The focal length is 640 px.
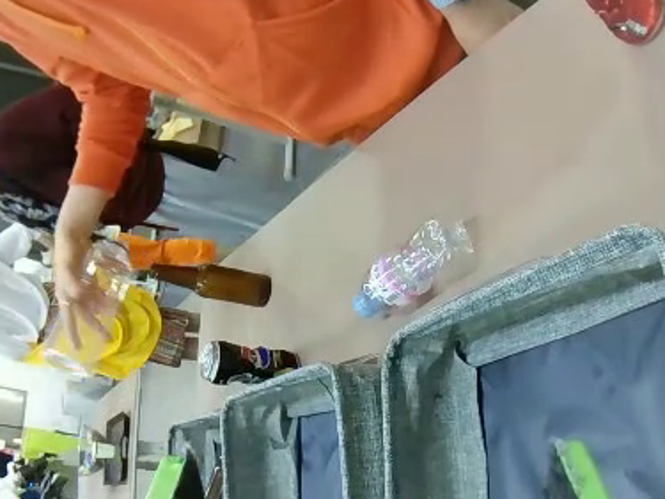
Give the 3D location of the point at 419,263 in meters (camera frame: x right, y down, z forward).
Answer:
(0.085, 0.014, 0.623)

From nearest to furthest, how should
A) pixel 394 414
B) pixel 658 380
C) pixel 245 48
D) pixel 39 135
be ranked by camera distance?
pixel 658 380 < pixel 394 414 < pixel 245 48 < pixel 39 135

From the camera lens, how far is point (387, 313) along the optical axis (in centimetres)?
71.3

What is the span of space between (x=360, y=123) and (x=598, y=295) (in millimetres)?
459

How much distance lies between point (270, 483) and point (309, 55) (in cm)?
54.3

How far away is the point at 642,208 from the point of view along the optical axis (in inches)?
17.26

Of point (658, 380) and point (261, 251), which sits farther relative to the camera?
point (261, 251)

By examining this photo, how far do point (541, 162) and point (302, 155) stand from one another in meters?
2.773

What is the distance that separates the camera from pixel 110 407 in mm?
2709

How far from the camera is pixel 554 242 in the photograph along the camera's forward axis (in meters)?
0.513

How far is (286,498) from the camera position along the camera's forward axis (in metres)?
0.793

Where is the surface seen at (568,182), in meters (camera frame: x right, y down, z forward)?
(0.197, -0.059, 0.513)

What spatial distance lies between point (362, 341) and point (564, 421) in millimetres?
328

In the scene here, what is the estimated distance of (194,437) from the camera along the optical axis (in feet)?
3.554

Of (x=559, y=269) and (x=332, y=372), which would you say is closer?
(x=559, y=269)

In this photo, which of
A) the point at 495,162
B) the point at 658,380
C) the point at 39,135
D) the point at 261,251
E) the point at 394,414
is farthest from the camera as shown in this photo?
the point at 39,135

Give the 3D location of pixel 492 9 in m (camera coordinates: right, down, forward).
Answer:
(0.178, -0.274, 0.681)

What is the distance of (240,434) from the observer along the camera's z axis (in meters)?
0.810

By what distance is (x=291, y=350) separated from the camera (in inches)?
35.89

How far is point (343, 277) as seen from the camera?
0.820 metres

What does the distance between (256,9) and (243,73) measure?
0.270 ft

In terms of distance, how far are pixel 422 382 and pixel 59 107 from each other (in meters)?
1.824

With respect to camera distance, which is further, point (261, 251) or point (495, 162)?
point (261, 251)
